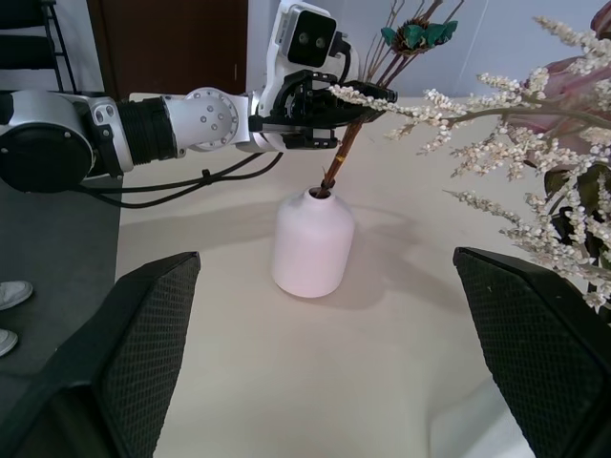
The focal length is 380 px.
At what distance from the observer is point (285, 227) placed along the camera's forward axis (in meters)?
0.32

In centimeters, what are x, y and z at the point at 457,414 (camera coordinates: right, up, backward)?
(10.6, -12.6, -24.9)

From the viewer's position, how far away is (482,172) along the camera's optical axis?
4.63 inches

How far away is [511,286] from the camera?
0.250ft

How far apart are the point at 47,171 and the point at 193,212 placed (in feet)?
0.54

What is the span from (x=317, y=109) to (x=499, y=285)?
23.3cm

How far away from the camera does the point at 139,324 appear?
65 millimetres

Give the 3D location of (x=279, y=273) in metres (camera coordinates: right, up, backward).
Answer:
(-0.018, -0.043, -0.347)

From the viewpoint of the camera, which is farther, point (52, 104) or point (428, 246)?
point (428, 246)

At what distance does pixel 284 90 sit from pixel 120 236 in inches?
8.53

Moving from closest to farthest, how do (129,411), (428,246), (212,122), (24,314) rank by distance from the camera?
(129,411) → (212,122) → (428,246) → (24,314)

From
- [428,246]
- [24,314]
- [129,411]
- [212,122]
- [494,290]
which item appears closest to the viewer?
[129,411]

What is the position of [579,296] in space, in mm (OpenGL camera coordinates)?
(51, -13, -68)

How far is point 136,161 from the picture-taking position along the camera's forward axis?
1.036ft

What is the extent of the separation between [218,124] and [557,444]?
31.9 cm

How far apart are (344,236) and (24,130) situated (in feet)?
0.79

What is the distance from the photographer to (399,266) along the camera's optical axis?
399 mm

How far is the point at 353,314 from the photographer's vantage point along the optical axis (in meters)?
0.34

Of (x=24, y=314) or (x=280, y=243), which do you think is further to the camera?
(x=24, y=314)

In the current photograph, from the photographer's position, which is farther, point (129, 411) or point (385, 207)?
point (385, 207)

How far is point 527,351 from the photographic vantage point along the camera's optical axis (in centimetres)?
7.1

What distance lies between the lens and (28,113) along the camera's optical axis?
254mm
